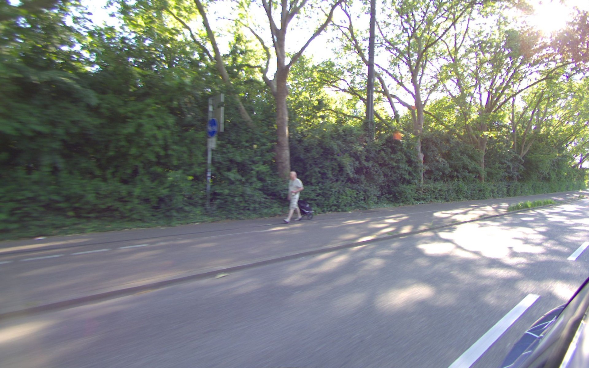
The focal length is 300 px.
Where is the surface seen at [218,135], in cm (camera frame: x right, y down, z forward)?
(-266, -159, 1121)

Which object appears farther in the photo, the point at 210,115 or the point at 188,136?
the point at 210,115

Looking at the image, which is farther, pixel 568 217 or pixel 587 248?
pixel 568 217

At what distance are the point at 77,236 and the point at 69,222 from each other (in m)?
0.68

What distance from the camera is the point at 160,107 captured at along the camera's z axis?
27.9ft

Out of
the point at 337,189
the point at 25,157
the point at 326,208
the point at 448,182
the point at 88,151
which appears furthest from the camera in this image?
the point at 448,182

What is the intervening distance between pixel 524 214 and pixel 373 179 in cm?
729

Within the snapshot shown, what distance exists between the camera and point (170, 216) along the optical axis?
8.85m

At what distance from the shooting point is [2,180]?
6893 mm

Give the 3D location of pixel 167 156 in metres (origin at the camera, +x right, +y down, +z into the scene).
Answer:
(-3.68, -0.68, 9.12)

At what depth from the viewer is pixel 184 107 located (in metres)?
9.28

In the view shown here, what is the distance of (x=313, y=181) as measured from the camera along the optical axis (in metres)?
13.1

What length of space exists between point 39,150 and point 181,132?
356 cm

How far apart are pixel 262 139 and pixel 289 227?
4211 mm

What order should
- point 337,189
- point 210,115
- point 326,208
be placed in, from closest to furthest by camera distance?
point 210,115 → point 326,208 → point 337,189

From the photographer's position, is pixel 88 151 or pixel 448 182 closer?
pixel 88 151

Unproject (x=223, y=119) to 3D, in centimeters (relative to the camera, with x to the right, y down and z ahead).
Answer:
(-240, -209, 1084)

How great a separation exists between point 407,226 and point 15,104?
34.1 feet

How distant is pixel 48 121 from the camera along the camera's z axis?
712 cm

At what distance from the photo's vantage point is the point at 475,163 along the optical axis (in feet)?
79.5

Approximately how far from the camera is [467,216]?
12607 mm

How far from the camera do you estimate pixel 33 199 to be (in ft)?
22.5

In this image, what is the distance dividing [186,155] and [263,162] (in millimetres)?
3344
